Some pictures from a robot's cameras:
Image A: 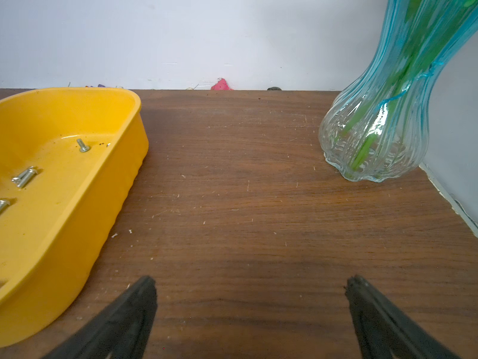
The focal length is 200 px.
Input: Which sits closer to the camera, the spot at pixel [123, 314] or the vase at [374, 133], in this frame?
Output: The spot at pixel [123, 314]
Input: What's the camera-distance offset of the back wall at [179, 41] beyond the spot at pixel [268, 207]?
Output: Approximately 5.1 inches
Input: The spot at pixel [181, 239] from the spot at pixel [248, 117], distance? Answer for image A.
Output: Approximately 8.5 inches
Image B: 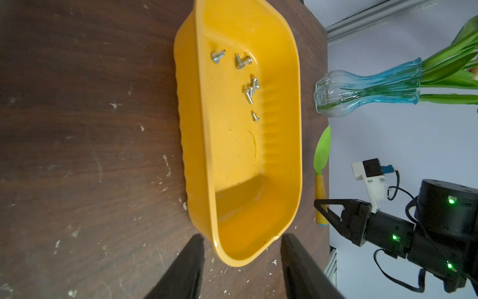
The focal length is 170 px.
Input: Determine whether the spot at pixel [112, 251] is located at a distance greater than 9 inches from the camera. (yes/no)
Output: No
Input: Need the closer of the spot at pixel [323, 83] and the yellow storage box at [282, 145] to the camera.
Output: The yellow storage box at [282, 145]
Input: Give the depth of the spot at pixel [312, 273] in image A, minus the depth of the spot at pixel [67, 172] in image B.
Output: 2.2 inches
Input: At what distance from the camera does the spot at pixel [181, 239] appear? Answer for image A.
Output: Approximately 7.9 inches
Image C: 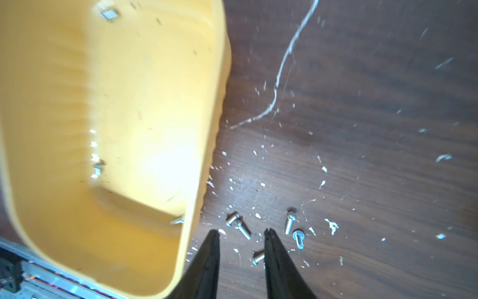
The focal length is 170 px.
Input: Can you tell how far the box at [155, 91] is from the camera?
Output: Approximately 6.6 inches
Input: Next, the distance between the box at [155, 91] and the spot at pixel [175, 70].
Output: Approximately 1.1 inches
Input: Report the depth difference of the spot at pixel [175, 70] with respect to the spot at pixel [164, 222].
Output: Approximately -1.6 inches
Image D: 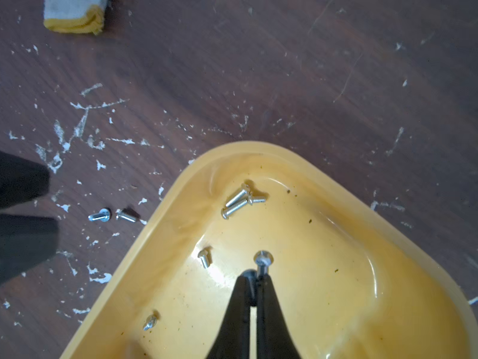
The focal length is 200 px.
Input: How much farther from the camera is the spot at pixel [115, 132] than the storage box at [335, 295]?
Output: Approximately 1.7 inches
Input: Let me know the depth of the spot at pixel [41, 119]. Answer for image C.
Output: Approximately 5.8 inches
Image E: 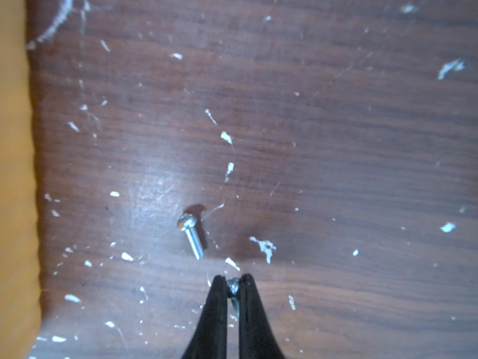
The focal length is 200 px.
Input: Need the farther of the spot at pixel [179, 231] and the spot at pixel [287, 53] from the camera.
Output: The spot at pixel [179, 231]
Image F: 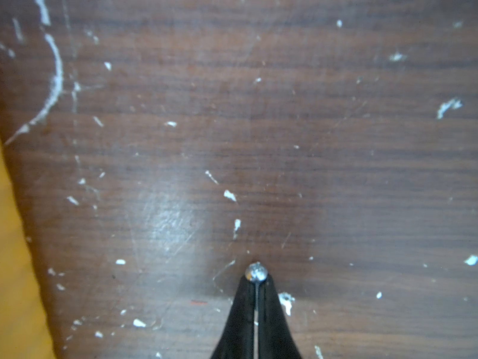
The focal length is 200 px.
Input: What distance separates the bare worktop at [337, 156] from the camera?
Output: Approximately 3.1 inches
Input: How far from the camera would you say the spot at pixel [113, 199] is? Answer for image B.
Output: Approximately 5.5 inches
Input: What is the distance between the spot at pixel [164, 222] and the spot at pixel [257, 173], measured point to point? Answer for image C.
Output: Approximately 5.0 inches
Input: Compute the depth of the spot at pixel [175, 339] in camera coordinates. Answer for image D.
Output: Approximately 7.2 inches
